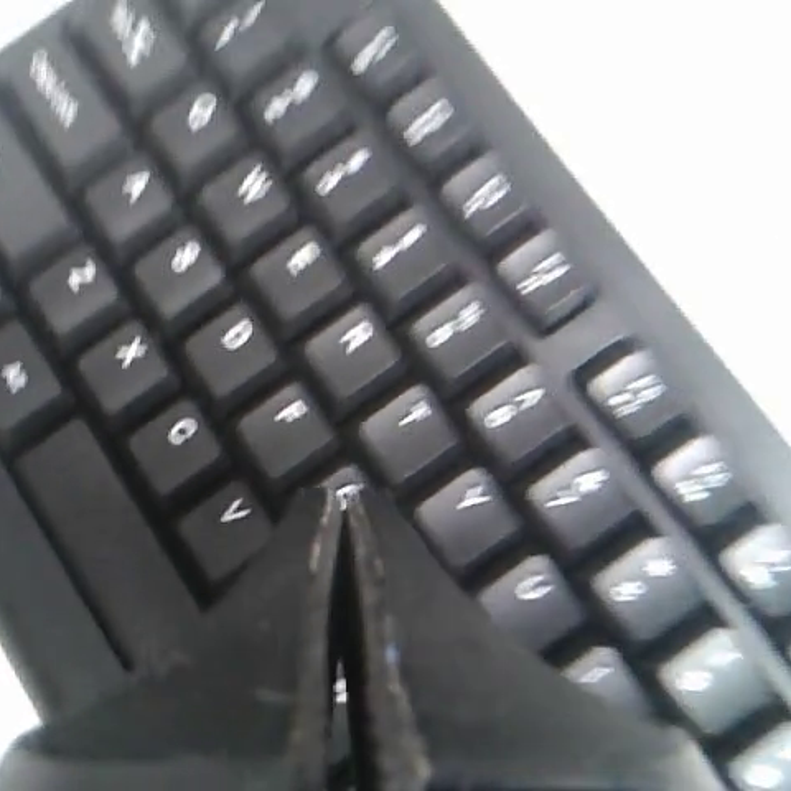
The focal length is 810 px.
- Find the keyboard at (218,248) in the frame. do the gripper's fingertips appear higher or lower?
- The gripper's fingertips are lower in the frame.
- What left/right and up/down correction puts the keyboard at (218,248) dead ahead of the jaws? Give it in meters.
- 0.024 metres left and 0.038 metres up should do it.
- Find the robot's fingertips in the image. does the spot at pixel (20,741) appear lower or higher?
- In the image, the spot at pixel (20,741) appears lower than the robot's fingertips.
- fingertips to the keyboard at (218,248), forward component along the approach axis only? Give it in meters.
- That'd be 0.060 metres.
